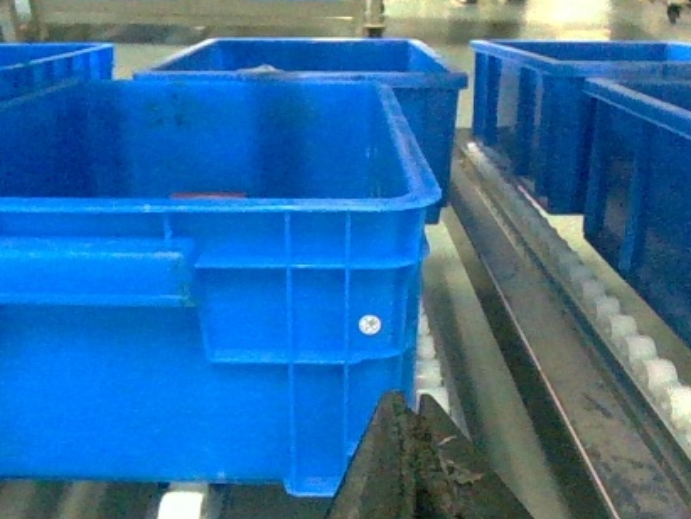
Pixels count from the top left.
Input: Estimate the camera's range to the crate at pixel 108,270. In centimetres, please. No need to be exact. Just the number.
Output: 29
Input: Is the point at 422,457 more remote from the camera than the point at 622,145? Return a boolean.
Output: False
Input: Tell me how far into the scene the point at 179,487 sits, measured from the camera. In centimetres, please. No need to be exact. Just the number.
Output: 37
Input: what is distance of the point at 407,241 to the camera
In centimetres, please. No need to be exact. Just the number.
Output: 30
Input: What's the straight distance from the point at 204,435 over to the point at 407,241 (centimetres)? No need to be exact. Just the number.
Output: 14
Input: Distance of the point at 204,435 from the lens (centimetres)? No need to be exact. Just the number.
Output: 34
